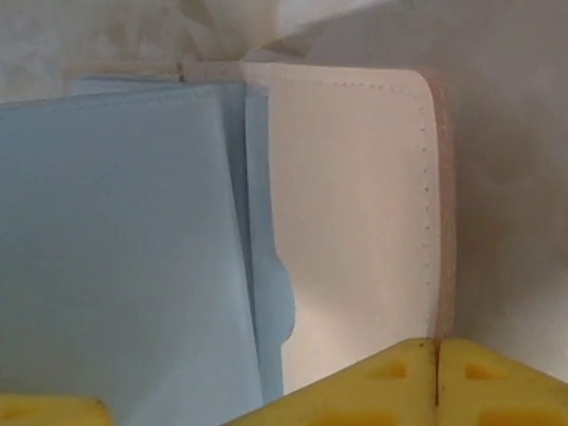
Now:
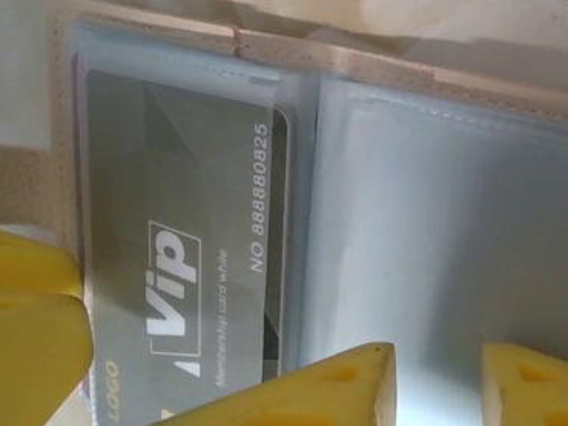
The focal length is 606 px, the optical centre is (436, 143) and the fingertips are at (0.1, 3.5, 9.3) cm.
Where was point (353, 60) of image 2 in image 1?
[256, 70]
